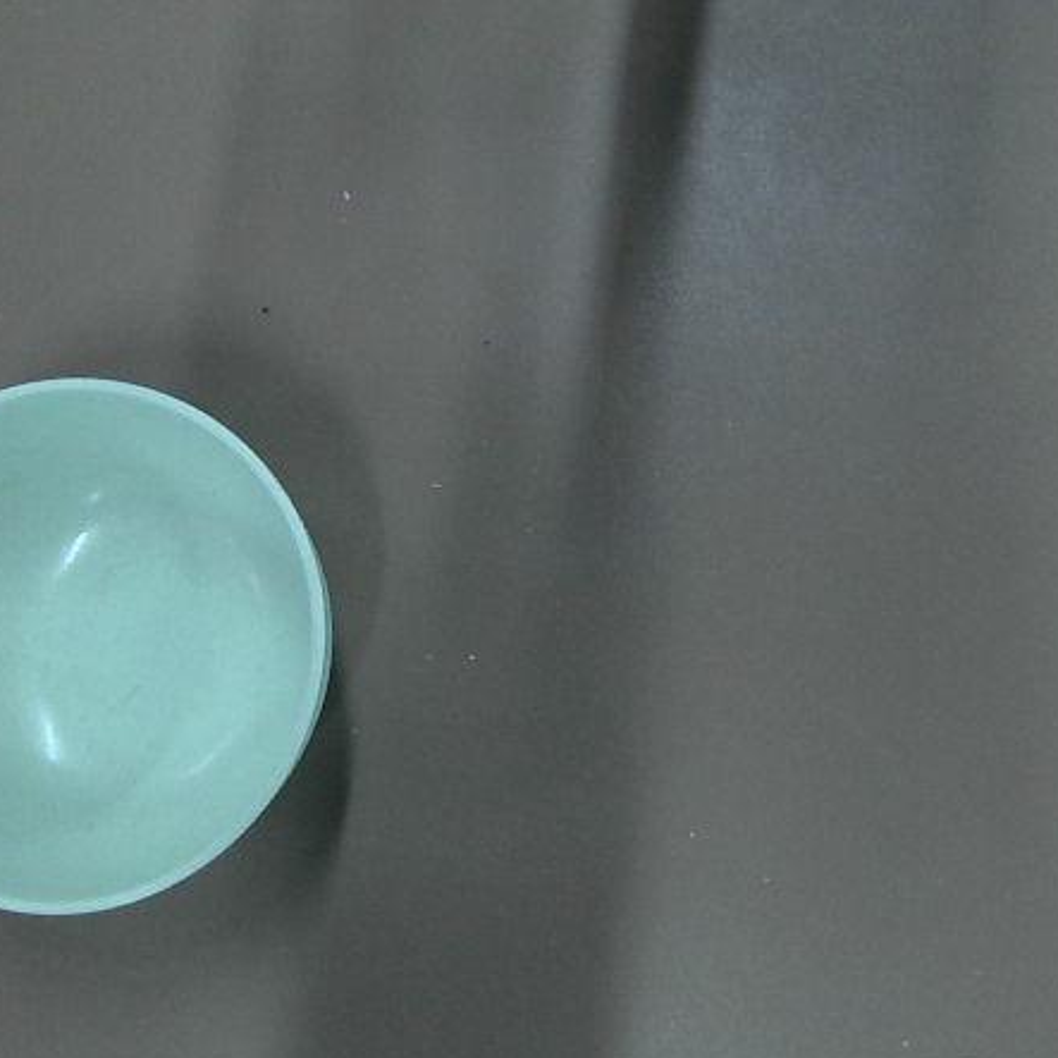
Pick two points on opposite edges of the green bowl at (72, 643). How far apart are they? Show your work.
Real size ≈ 14.0 cm
Edges: (81, 380), (81, 913)
Size in pixels = 913 - 380 = 533 px
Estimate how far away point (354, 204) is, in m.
0.346
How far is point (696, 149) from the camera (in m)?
0.341
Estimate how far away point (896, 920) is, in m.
0.316
